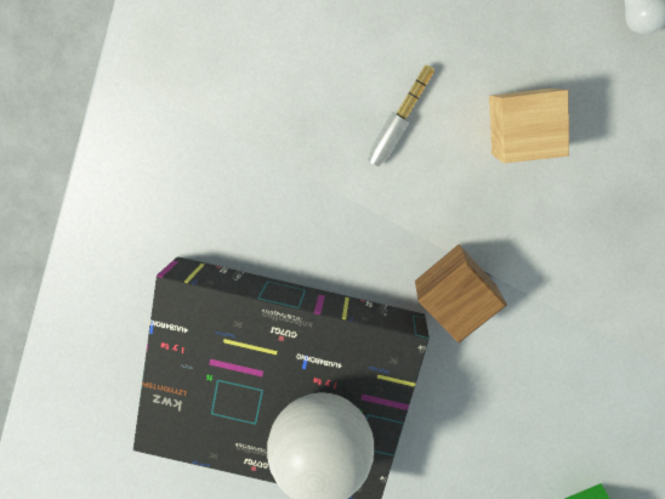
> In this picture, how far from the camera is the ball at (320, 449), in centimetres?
Around 27.7 centimetres.
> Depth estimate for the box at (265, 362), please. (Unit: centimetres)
Around 32.4 centimetres.
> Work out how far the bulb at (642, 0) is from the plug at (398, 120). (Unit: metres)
Around 0.130 metres.
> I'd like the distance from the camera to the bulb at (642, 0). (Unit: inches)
Around 10.5 inches.
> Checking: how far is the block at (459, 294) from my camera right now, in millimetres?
Around 301 millimetres.
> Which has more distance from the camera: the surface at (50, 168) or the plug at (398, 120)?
The surface at (50, 168).
